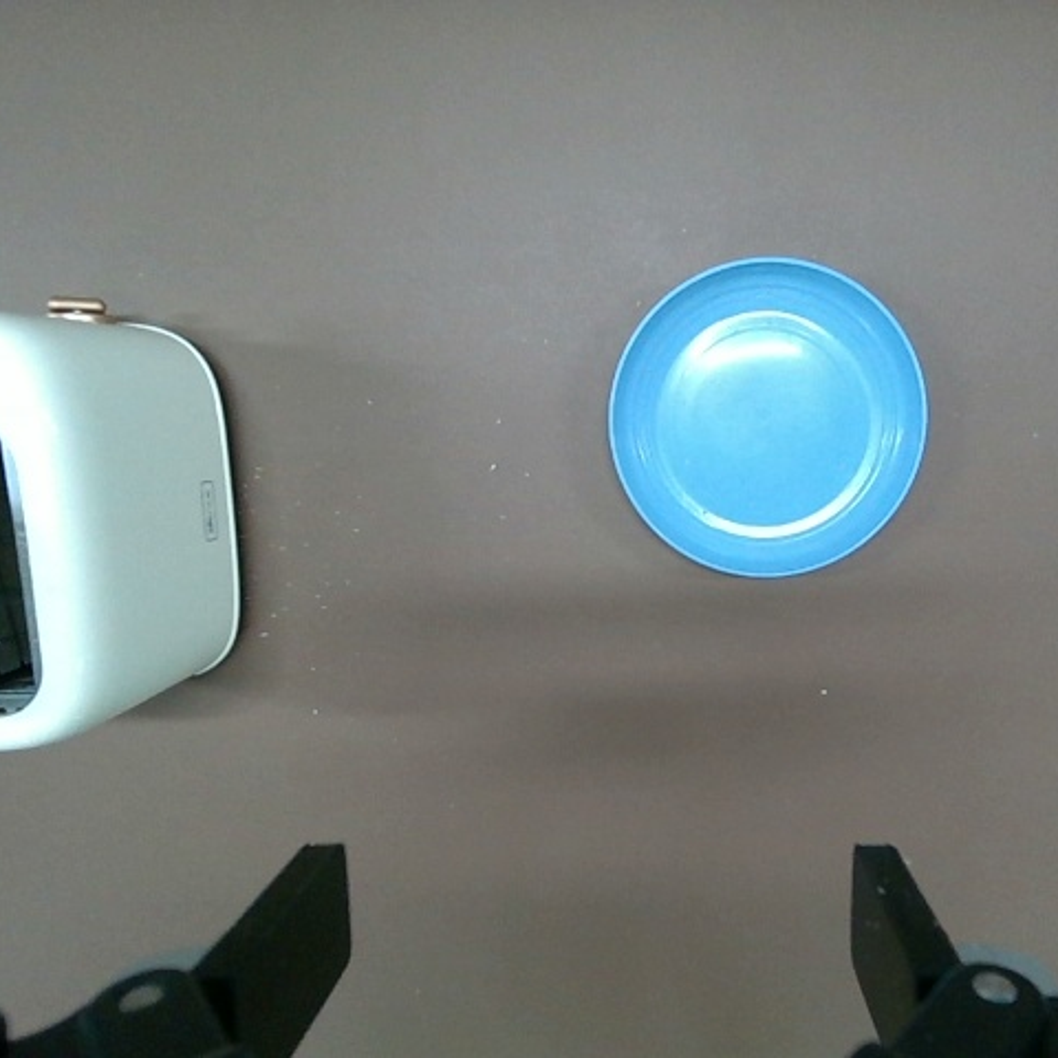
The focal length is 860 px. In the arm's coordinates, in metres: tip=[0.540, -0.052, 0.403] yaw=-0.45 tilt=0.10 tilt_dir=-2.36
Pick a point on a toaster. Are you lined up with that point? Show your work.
Toaster: at (89, 490)
Where the gripper would land: (661, 523)
Gap right in the image ≈ -0.282 m
Gap up in the image ≈ 0.043 m
Image right, in the arm's axes = (cos(yaw), sin(yaw)) = (cos(-0.45), sin(-0.45)) = (0.900, -0.435)
Image up, in the arm's axes = (-sin(yaw), cos(yaw)) = (0.435, 0.900)
Move = gap right * image right + gap up * image up = -0.282 * (0.900, -0.435) + 0.043 * (0.435, 0.900) = (-0.235, 0.161) m
Target = tip + move = (0.540, -0.052) + (-0.235, 0.161) = (0.305, 0.109) m
Length of the move = sqrt((-0.235)^2 + 0.161^2) = 0.285 m
Lined up (within 0.02 m)? 0.285 >= 0.02, so no
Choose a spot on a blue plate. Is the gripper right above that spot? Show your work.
Blue plate: at (770, 408)
Where the gripper would land: (661, 523)
Gap right in the image ≈ 0.070 m
Gap up in the image ≈ 0.072 m
Image right, in the arm's axes = (cos(yaw), sin(yaw)) = (cos(-0.45), sin(-0.45)) = (0.900, -0.435)
Image up, in the arm's axes = (-sin(yaw), cos(yaw)) = (0.435, 0.900)
Move = gap right * image right + gap up * image up = 0.070 * (0.900, -0.435) + 0.072 * (0.435, 0.900) = (0.094, 0.034) m
Target = tip + move = (0.540, -0.052) + (0.094, 0.034) = (0.634, -0.018) m
Length of the move = sqrt(0.094^2 + 0.034^2) = 0.100 m
Lined up (within 0.02 m)? 0.100 >= 0.02, so no
